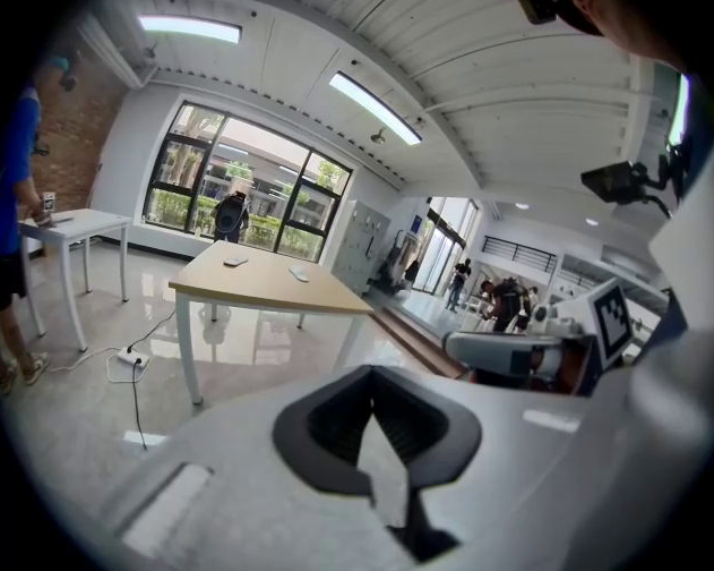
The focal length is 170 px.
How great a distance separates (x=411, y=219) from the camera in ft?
13.17

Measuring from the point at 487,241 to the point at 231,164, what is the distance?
7987mm

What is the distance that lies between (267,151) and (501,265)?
25.122ft

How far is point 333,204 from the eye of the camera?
324.4cm

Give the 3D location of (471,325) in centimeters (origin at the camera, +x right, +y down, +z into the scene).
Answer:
(204.9, 73.6, 266.8)

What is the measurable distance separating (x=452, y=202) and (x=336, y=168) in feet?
13.47

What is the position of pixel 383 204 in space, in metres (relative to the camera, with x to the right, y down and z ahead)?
(0.560, -1.771, 3.468)

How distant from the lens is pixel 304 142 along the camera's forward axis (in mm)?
2422

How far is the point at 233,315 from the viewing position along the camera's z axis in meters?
1.50

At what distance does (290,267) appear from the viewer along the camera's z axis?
1161 mm

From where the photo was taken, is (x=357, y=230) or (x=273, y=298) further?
(x=357, y=230)

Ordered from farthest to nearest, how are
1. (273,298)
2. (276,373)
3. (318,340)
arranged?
(318,340), (276,373), (273,298)

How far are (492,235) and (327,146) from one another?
648.1cm

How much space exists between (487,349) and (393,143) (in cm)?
312.3

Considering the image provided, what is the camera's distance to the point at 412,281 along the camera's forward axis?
14.287 ft

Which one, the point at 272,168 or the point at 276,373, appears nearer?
the point at 276,373

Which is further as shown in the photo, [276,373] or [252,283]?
[276,373]

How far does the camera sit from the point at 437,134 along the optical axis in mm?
1598

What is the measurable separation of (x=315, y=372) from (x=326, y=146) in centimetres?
333.9

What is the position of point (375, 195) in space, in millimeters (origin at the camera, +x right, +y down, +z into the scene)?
(369, -1886, 3288)

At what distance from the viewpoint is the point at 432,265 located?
18.115ft

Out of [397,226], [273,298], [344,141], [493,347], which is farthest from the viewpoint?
[397,226]

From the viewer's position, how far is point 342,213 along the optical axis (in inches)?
120.61
